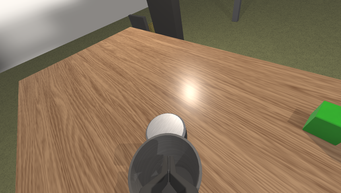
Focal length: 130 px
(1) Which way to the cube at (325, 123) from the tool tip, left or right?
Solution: right
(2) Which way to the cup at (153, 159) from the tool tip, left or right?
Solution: left
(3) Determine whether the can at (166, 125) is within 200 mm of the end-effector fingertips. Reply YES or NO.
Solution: YES
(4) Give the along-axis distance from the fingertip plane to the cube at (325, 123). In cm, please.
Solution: about 5.9 cm
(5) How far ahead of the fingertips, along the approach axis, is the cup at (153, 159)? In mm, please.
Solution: about 47 mm
